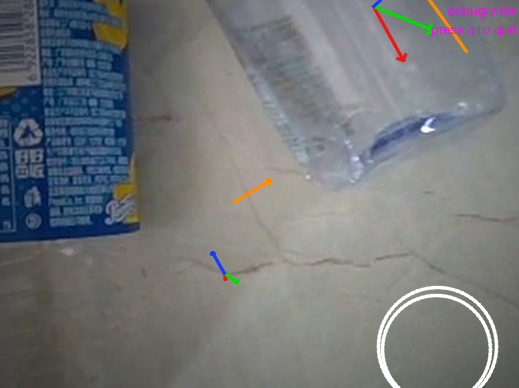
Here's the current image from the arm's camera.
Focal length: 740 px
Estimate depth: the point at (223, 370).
9.0 in
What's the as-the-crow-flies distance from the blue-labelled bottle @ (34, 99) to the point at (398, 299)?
4.5 in
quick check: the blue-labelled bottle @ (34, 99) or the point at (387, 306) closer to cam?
The blue-labelled bottle @ (34, 99)
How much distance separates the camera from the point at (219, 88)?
9.0 in
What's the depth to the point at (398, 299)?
8.6 in
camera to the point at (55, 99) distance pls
7.2 in
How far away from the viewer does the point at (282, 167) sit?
8.8 in
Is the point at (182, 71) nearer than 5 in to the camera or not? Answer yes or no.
No
